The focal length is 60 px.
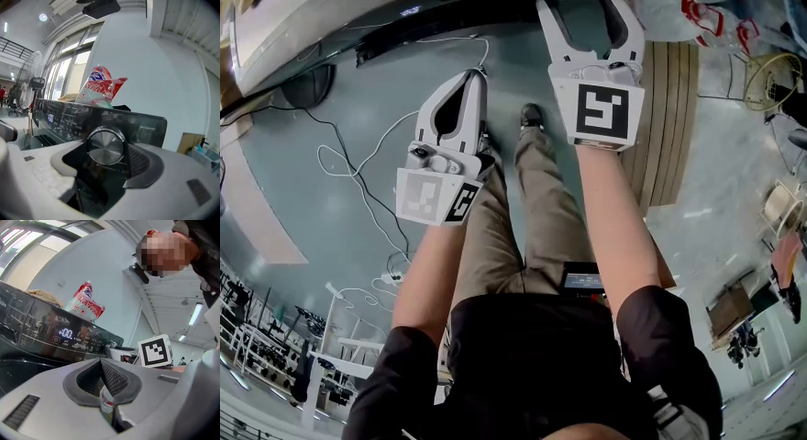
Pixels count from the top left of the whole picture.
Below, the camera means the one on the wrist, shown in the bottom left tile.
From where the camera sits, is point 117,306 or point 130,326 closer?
point 117,306

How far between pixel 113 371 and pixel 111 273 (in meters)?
1.55

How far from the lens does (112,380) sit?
2.98 inches

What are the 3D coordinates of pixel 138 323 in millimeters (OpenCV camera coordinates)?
(1132, -237, 2462)

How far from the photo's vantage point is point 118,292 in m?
1.28

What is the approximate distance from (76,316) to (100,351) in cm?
14.7

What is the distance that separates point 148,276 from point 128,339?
1868 mm

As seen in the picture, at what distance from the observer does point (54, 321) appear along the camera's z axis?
0.12 m

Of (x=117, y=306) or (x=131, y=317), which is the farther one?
(x=131, y=317)

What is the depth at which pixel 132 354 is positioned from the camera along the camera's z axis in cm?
16.0

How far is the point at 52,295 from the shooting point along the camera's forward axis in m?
0.23

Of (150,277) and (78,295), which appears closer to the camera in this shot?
(78,295)

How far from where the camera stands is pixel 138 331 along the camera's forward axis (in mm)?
2582

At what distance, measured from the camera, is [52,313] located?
0.372 ft

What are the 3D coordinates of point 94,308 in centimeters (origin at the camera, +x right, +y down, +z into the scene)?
(-7.0, -10.3, 29.0)

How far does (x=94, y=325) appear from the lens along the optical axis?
0.648ft

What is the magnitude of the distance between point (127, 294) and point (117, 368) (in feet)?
5.72
